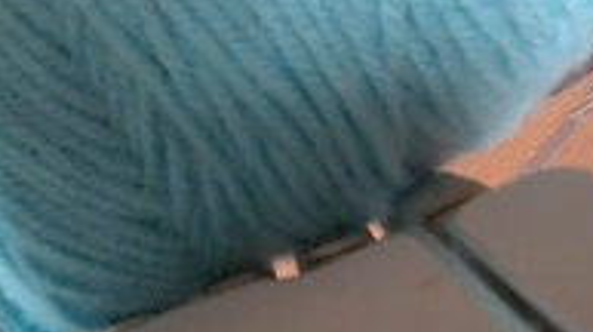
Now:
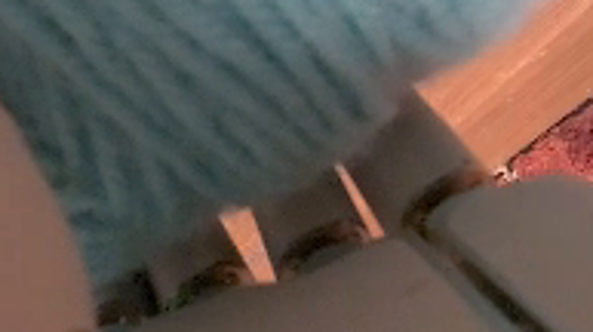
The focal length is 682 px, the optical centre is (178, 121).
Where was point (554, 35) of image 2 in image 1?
out of view
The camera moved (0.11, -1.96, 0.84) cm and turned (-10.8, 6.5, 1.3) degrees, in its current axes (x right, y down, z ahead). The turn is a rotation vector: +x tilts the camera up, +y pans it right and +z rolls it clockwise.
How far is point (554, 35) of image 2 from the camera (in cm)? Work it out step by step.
Same point in image 1: out of view, so can't triangulate
Estimated depth ≈ 42.2 cm
